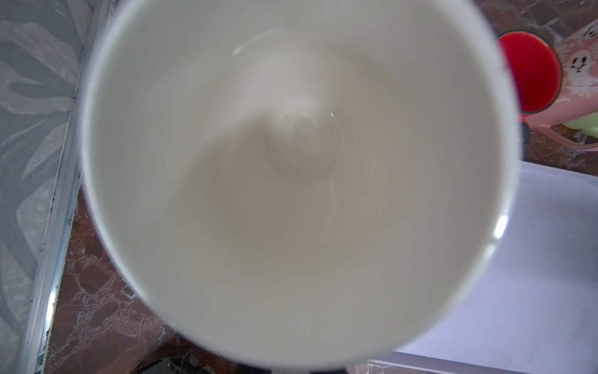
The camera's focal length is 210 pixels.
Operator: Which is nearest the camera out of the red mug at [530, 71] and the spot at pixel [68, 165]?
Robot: The closer one is the red mug at [530, 71].
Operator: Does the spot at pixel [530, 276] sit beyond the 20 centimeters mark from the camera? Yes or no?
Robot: yes
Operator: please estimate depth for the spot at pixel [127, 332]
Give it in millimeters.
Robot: 260 millimeters, roughly.
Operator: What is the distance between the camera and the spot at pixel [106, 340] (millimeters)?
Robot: Roughly 259 millimeters from the viewpoint.
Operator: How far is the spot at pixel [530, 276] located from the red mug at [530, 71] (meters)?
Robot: They're about 0.251 meters apart.
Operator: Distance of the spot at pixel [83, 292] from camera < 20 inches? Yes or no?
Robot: yes
